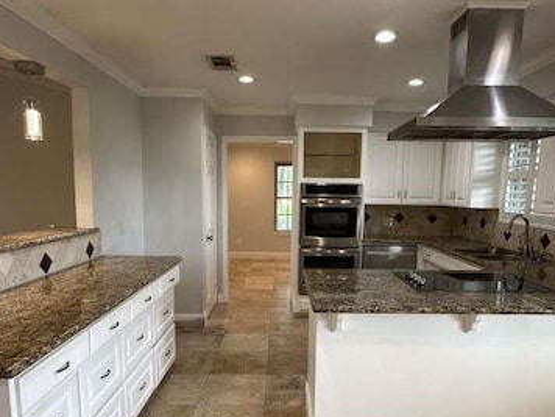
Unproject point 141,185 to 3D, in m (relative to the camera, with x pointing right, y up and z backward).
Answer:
(-1.41, 0.22, -4.28)

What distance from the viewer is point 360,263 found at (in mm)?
4592

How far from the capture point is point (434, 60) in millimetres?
3242

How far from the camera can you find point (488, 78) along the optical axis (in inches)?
93.3

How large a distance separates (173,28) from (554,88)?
2693 millimetres

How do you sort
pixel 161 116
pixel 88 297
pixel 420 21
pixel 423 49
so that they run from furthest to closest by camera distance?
pixel 161 116 → pixel 423 49 → pixel 420 21 → pixel 88 297

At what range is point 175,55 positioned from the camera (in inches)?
128

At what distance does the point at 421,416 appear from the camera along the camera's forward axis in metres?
2.14

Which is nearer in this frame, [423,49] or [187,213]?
[423,49]

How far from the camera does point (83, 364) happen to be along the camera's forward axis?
1741mm

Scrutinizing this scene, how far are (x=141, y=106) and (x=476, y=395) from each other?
389 centimetres

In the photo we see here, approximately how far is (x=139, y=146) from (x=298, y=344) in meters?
2.57

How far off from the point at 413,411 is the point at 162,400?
5.56 ft

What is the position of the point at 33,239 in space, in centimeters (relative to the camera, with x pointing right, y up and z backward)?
(-149, -21, -250)

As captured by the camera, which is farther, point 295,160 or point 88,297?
point 295,160

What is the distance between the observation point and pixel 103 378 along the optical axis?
1948mm

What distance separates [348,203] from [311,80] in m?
1.39

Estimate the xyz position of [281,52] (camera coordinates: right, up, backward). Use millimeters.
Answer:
(33, 1123, -3107)

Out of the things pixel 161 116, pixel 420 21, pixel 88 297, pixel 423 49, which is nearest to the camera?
pixel 88 297

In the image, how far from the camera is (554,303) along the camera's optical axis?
1.94 metres

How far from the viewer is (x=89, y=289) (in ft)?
7.38

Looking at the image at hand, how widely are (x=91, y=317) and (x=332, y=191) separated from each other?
10.7 ft

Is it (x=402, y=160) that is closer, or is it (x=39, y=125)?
(x=39, y=125)
